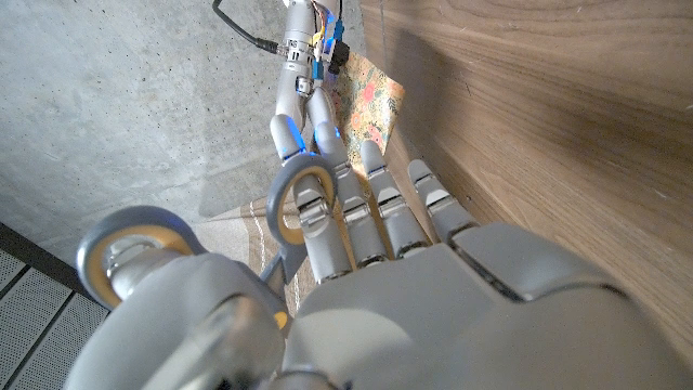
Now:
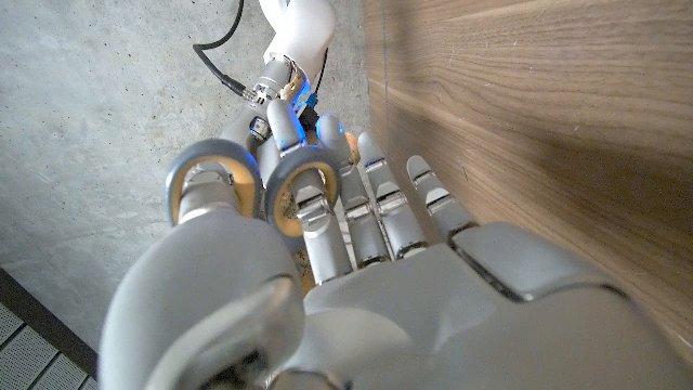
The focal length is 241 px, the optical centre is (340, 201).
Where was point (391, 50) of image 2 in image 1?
out of view
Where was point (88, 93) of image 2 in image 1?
[72, 61]
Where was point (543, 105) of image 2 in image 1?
out of view
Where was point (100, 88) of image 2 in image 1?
[82, 53]
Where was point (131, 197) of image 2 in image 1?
[140, 166]
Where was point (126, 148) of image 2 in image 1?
[123, 117]
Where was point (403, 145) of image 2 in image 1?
[402, 73]
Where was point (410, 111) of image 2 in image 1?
[410, 32]
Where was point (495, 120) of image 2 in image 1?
[498, 22]
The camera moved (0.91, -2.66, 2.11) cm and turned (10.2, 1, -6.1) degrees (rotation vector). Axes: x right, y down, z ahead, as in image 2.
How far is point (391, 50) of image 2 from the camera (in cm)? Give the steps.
In image 1: out of view, so can't triangulate
Estimated depth ≈ 54.2 cm
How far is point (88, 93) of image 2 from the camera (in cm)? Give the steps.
In image 1: (72, 61)
Lens distortion: small, but non-square pixels can throw off triangulation
Estimated depth ≈ 74.7 cm
